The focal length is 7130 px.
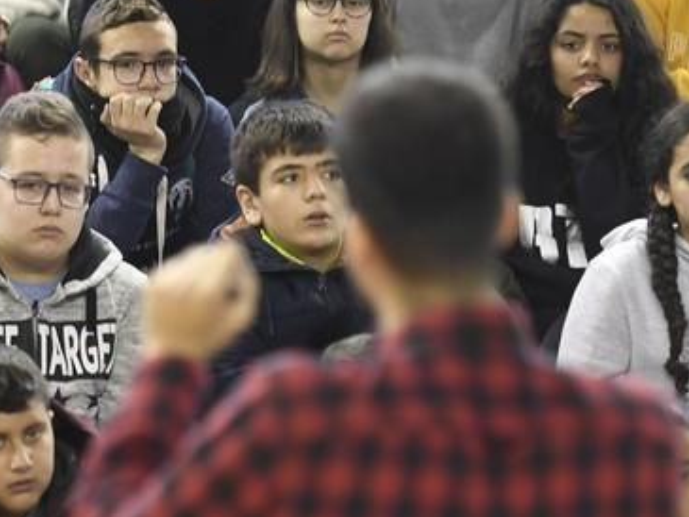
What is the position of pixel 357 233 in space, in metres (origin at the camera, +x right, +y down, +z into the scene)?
(0.01, -0.02, 6.35)

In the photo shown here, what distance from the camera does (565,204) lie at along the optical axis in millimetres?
13623

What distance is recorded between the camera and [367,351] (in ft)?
35.8

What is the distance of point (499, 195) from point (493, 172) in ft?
0.14

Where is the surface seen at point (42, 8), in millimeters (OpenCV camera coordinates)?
(-645, -534, 15221)

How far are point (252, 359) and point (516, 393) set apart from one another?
599 centimetres

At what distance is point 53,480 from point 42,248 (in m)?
0.90

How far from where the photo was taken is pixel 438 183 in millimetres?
6172

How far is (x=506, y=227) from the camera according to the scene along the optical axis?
6.61 m

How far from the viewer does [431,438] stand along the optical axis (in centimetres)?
622

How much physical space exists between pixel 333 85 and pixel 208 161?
39 cm

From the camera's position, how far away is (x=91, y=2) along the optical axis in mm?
14318

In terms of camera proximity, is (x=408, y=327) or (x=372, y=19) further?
(x=372, y=19)

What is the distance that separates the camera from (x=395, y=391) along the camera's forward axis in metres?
6.23

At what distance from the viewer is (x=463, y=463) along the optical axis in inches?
245

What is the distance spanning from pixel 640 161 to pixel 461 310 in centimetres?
729

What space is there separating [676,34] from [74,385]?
313 centimetres

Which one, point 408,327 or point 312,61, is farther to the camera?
point 312,61

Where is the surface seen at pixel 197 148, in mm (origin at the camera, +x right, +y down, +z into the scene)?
(-278, -208, 13457)

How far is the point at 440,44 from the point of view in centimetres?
1444
